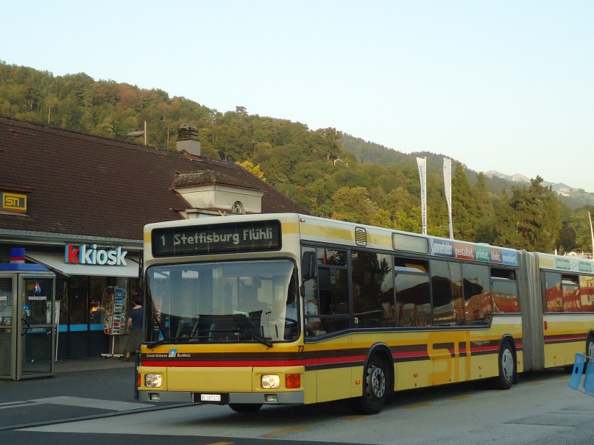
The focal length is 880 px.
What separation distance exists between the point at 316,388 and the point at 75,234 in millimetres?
14260

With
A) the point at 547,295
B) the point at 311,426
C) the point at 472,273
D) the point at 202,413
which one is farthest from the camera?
the point at 547,295

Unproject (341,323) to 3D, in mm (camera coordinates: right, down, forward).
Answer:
(669, 1503, 13086)

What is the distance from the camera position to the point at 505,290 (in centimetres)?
1917

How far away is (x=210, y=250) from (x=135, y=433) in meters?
2.81

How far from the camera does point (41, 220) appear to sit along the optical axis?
2464 cm

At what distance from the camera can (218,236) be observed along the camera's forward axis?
1259 centimetres

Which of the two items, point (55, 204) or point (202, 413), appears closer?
point (202, 413)

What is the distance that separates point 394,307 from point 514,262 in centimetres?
624

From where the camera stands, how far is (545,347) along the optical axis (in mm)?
20744

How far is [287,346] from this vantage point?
11930mm

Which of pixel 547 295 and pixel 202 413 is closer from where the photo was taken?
pixel 202 413

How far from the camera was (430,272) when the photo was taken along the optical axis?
16.2 metres

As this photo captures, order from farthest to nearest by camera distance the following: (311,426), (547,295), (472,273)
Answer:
1. (547,295)
2. (472,273)
3. (311,426)

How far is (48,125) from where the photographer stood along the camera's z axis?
3195cm

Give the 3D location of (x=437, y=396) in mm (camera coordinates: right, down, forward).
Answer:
(2804, 3465, 17497)

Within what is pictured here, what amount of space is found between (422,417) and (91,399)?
6.82 meters

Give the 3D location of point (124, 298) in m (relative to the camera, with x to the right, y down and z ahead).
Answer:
(-5.25, 2.31, 26.76)

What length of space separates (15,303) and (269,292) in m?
9.54

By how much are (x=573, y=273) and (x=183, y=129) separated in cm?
2138

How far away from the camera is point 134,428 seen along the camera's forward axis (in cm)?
1306

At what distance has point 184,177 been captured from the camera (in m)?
32.9

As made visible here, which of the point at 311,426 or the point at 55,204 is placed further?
the point at 55,204
